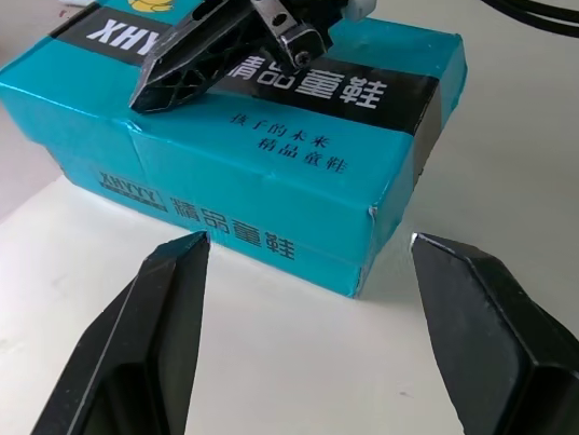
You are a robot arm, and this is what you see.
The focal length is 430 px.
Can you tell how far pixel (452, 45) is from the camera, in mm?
213 mm
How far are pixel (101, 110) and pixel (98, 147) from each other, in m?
0.031 m
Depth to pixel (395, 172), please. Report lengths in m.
0.166 m
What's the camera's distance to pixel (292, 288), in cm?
23.5 cm
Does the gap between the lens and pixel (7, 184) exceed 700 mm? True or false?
false
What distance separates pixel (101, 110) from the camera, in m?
0.199 m
